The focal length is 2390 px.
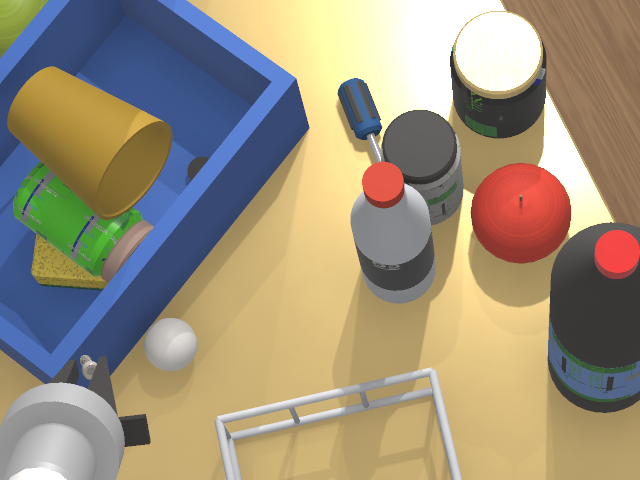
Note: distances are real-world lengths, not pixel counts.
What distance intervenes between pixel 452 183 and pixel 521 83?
0.310ft

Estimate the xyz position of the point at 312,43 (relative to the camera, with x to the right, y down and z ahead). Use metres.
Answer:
(-0.006, -0.164, 1.998)

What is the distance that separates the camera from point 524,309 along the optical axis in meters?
1.919

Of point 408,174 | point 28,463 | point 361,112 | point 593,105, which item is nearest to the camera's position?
point 28,463

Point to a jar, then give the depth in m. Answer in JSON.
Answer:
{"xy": [498, 74], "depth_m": 1.864}

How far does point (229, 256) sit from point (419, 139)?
21.0cm

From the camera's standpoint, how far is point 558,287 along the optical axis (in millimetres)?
1673

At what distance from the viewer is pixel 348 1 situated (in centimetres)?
200.6

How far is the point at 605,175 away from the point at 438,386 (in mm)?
923

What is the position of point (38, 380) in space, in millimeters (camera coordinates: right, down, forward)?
(-228, 114, 1936)

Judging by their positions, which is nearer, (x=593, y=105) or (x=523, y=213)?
(x=523, y=213)

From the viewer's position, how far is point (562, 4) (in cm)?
276.8

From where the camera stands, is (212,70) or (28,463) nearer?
(28,463)

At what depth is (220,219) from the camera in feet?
6.309

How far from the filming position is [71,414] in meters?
1.533

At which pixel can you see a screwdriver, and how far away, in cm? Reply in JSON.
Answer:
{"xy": [361, 112], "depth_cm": 195.2}

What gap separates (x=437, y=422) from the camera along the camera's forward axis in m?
1.899

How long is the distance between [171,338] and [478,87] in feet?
1.026

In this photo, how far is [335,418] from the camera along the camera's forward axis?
6.256 ft
